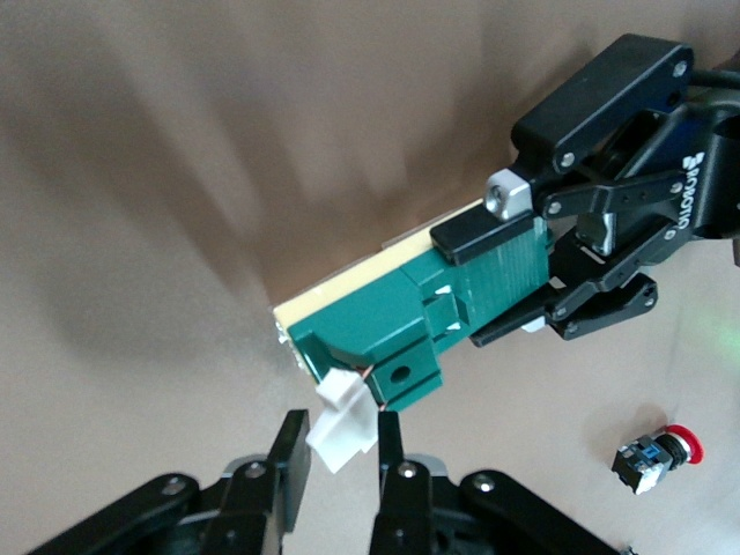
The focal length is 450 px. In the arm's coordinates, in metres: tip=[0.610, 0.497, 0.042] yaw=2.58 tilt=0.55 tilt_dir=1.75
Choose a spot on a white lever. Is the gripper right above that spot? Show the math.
White lever: pixel (345, 427)
Going straight down, the gripper lands at: (343, 442)
Offset right in the image ≈ -0.001 m
Offset up in the image ≈ 0.017 m
Image right, in the arm's axes = (cos(yaw), sin(yaw)) = (cos(2.58), sin(2.58)) = (-0.846, 0.533)
Image up, in the arm's axes = (-sin(yaw), cos(yaw)) = (-0.533, -0.846)
Move = offset right × image right + offset up × image up = -0.001 × (-0.846, 0.533) + 0.017 × (-0.533, -0.846) = (-0.008, -0.015) m
Goal = tip + move = (0.610, 0.497) + (-0.008, -0.015) = (0.602, 0.482) m
Distance to move = √((-0.008)² + (-0.015)²) = 0.017 m
Lined up (within 0.02 m)? 0.017 < 0.02, so yes
